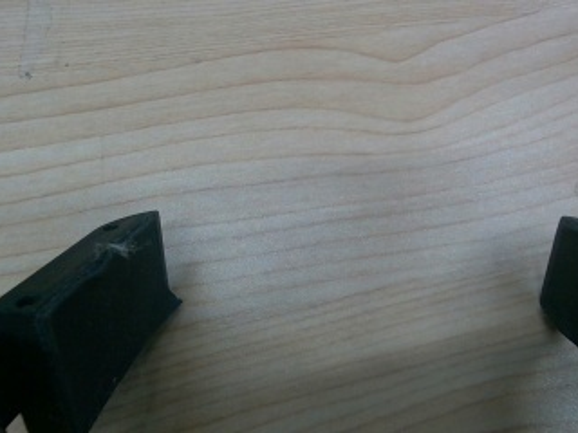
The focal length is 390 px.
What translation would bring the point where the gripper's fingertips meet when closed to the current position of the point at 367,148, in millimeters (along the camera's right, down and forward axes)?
(4, -26, 1)

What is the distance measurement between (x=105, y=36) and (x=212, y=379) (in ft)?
0.386

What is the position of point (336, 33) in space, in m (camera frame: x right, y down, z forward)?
(0.017, -0.063, 0.133)

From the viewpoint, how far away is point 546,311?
89 mm

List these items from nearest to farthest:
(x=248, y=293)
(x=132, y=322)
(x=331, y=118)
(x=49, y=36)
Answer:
(x=132, y=322)
(x=248, y=293)
(x=331, y=118)
(x=49, y=36)

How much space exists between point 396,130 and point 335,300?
54mm

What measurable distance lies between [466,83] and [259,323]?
0.320 feet

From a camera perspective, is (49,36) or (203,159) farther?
(49,36)

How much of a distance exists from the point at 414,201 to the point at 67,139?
0.102 m

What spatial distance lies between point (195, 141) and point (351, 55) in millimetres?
59

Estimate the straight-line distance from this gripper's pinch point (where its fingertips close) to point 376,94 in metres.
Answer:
0.047

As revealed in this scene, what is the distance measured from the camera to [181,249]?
103 mm

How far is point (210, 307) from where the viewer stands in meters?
0.096

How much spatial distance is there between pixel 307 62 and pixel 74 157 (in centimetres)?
7.6

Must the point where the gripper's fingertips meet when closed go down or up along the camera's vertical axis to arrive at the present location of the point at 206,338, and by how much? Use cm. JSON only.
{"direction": "down", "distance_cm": 2.2}

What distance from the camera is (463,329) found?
0.090m

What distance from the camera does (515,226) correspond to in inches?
3.93

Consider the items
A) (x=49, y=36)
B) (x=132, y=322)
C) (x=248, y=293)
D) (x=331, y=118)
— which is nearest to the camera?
(x=132, y=322)

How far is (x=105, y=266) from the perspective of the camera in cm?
6.8

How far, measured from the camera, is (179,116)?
12.1 cm

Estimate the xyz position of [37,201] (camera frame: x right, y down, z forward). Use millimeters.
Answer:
(-68, -4, 111)

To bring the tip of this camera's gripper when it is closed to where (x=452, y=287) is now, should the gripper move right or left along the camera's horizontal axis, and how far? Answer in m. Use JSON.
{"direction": "right", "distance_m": 0.022}

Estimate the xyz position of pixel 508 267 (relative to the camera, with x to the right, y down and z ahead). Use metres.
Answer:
(0.056, 0.013, 0.095)

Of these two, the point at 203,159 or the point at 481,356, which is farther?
the point at 203,159

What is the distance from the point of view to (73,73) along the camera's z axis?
0.130 metres

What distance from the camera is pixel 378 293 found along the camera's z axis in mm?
95

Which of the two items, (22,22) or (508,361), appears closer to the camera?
(508,361)
